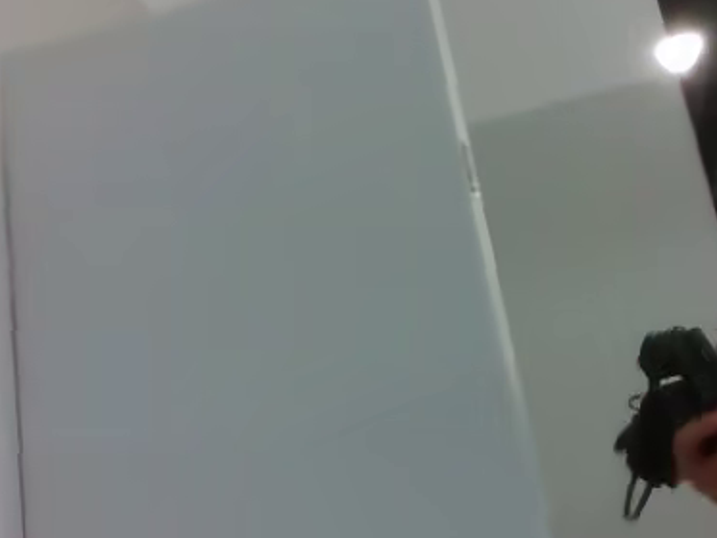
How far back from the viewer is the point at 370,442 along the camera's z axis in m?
0.864

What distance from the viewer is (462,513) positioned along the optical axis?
0.832m

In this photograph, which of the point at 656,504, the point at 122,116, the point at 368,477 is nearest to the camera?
the point at 368,477

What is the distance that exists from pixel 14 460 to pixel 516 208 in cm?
127.0

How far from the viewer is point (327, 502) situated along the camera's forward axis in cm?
85.4

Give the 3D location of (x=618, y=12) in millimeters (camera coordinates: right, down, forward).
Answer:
(478, -473, 2174)

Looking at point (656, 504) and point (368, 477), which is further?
point (656, 504)

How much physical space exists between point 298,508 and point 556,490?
3.453ft

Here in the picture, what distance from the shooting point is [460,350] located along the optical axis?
878 mm

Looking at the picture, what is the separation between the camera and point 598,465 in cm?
183.0

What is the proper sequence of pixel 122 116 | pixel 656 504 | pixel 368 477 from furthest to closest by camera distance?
pixel 656 504, pixel 122 116, pixel 368 477

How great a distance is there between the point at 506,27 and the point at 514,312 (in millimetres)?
582

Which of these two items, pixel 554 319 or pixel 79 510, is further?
pixel 554 319

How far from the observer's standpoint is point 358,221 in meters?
0.932

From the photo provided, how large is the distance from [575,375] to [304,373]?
1077 millimetres

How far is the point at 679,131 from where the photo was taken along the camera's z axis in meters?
2.031

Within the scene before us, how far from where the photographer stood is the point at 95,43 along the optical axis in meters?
1.037

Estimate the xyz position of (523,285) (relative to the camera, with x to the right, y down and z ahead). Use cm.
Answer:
(27.9, 2.8, 196.8)

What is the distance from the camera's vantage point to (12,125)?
3.355 feet

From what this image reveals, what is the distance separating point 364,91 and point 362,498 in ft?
1.111

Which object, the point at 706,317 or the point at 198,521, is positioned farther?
the point at 706,317

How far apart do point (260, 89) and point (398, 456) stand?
1.107 feet

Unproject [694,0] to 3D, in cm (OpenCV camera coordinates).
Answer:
(149.1, -118.9, 523.4)
